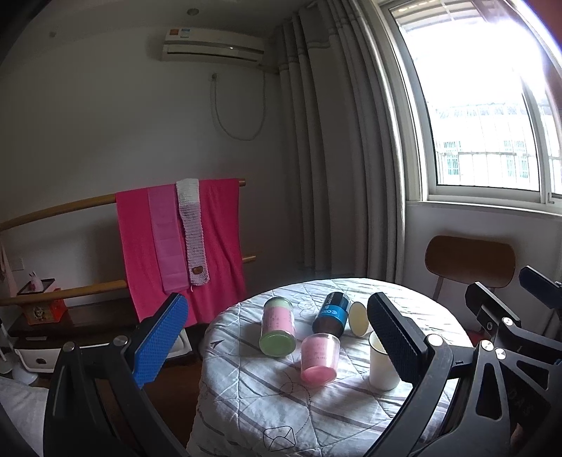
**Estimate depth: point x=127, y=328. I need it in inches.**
about 36.8 in

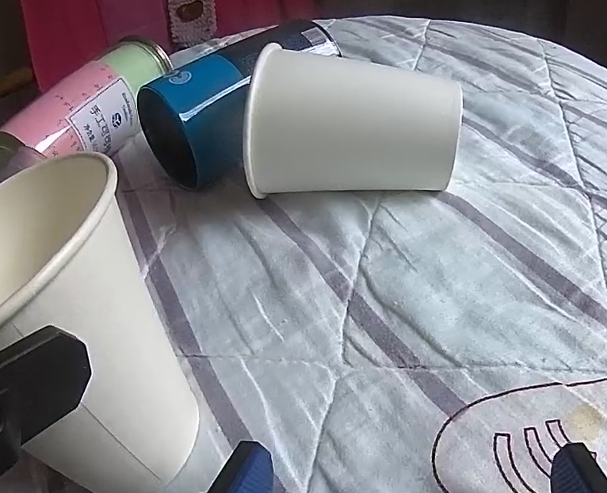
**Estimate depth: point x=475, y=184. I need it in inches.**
about 8.7 in

